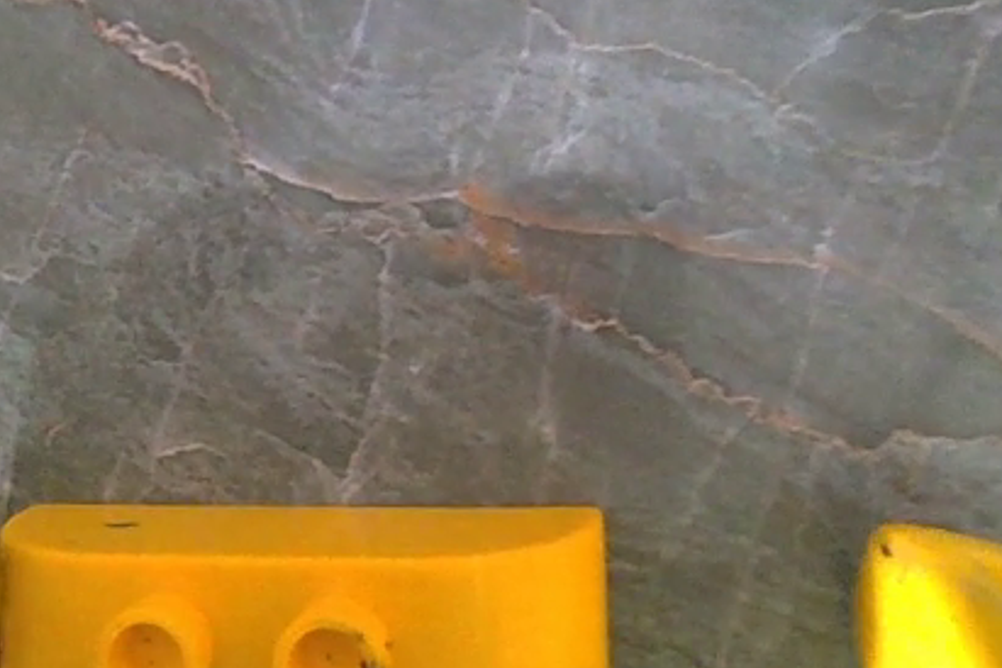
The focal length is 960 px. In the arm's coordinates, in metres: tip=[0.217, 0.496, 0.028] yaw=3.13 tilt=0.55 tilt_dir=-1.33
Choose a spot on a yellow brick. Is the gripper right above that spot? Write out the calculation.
Yellow brick: at (301, 661)
Spot straight below the gripper: (433, 572)
Offset right in the image ≈ -0.010 m
Offset up in the image ≈ -0.005 m
Image right, in the arm's axes = (cos(yaw), sin(yaw)) = (cos(3.13), sin(3.13)) = (-1.000, 0.012)
Image up, in the arm's axes = (-sin(yaw), cos(yaw)) = (-0.012, -1.000)
Move = offset right · image right + offset up · image up = -0.010 · (-1.000, 0.012) + (-0.005) · (-0.012, -1.000) = (0.010, 0.005) m
New position = tip + move = (0.217, 0.496) + (0.010, 0.005) = (0.227, 0.501) m
Distance to move = √(0.010² + 0.005²) = 0.011 m
Lined up (within 0.02 m)? 0.011 < 0.02, so yes
